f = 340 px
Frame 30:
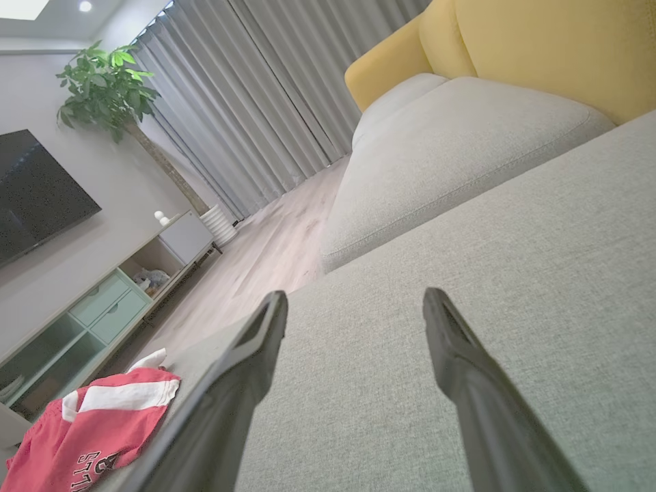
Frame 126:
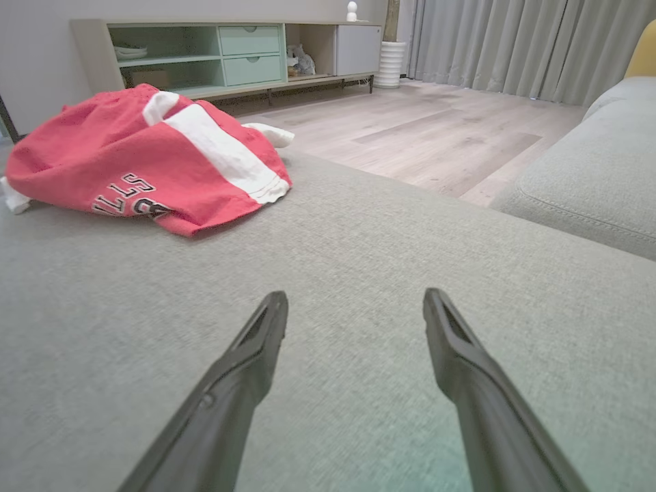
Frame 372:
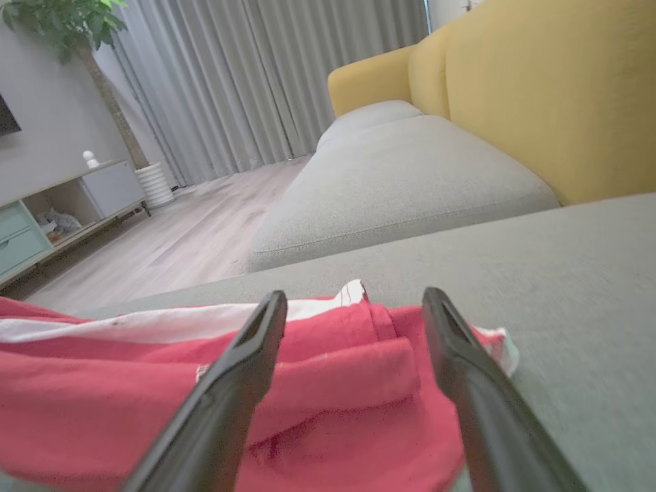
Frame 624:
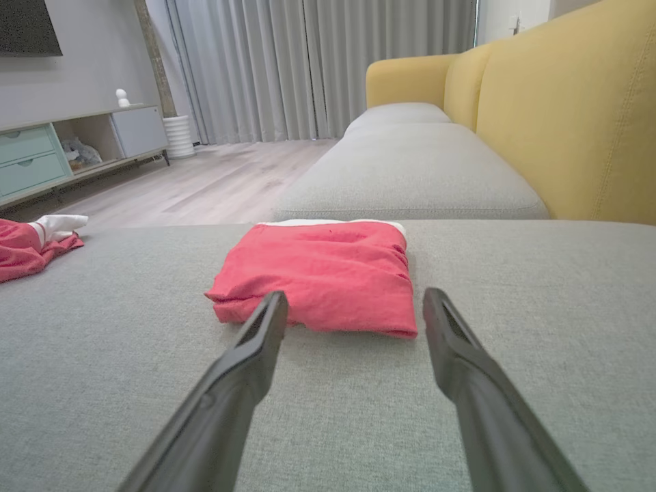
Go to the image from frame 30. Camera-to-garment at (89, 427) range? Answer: 1.3 ft
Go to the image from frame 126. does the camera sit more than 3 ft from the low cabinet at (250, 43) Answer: yep
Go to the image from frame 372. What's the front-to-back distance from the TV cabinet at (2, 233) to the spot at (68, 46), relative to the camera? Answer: 3.3 ft
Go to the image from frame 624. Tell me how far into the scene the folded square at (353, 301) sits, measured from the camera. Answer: 0.8 ft
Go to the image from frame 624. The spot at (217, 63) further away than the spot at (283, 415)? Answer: yep
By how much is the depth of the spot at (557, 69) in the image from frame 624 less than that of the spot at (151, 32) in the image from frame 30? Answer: 9.3 ft
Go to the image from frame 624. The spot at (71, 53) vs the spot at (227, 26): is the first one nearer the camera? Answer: yep
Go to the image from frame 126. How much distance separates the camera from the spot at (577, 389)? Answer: 0.5 ft
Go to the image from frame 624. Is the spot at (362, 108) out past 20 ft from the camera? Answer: nope
